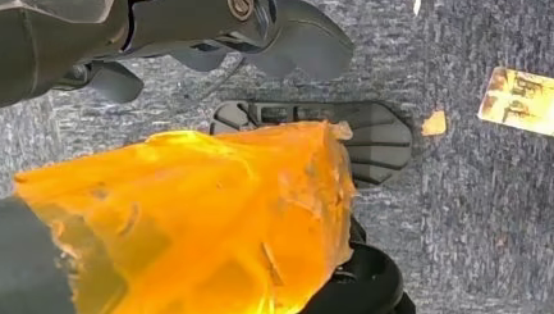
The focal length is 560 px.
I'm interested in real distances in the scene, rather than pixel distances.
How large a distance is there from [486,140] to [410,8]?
162 mm

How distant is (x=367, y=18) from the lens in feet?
2.05

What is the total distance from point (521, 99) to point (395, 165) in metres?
0.14

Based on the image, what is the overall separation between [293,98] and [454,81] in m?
0.17

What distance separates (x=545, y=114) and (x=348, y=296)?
43.5 cm

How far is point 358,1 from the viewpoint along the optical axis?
624 mm

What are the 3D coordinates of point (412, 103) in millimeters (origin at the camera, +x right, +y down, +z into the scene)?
(145, -57, 637)

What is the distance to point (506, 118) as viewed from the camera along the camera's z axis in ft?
2.02

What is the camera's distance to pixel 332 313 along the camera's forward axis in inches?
9.50

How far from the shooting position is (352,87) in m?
0.65

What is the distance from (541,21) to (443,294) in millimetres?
319

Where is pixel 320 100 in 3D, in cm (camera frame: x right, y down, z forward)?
(4.7, -6.4, 66.1)

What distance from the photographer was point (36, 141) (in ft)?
2.61

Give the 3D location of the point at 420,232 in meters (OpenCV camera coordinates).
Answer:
(0.166, 0.091, 0.675)

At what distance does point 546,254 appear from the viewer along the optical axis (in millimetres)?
645

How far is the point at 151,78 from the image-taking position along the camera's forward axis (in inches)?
28.28

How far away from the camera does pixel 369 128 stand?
25.39 inches
